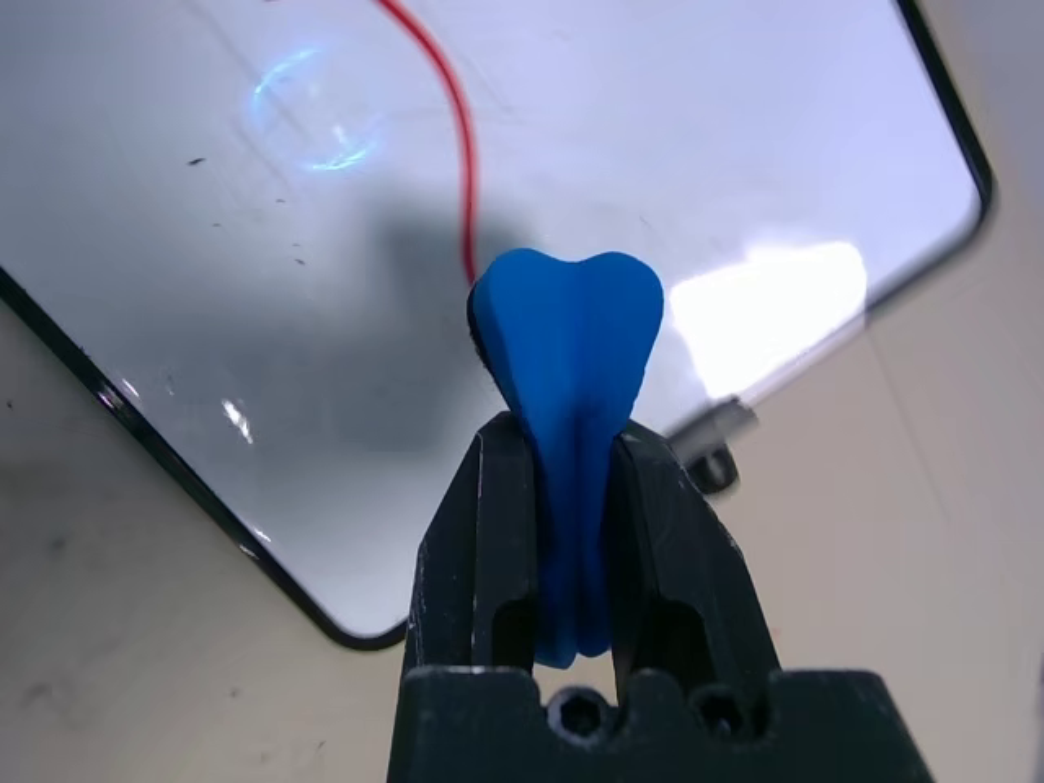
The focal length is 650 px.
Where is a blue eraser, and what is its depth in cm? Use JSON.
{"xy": [565, 351], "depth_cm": 10.6}
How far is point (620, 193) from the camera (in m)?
0.153
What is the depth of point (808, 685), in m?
0.062
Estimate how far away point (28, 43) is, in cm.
13.6
